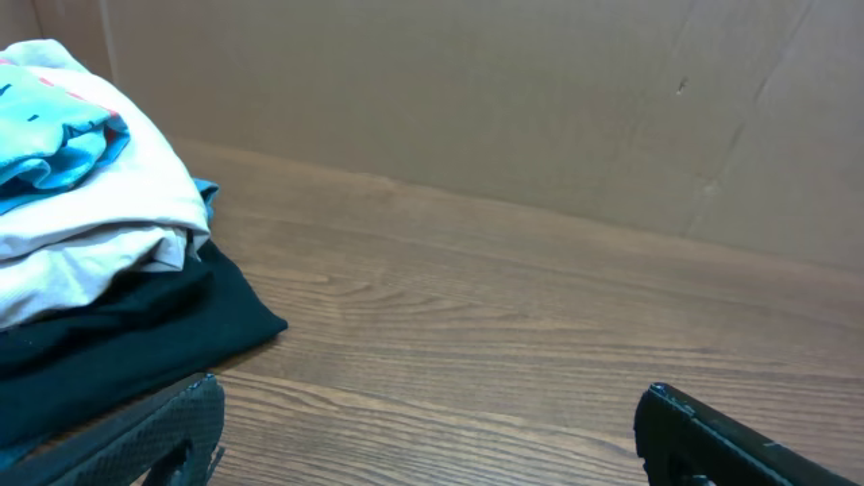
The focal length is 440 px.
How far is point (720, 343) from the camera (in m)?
0.425
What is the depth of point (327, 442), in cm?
26.1
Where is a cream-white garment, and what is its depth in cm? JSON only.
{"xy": [122, 224], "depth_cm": 24.8}
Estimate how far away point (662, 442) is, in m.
0.086
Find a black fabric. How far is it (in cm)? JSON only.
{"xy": [172, 321], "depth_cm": 27.7}
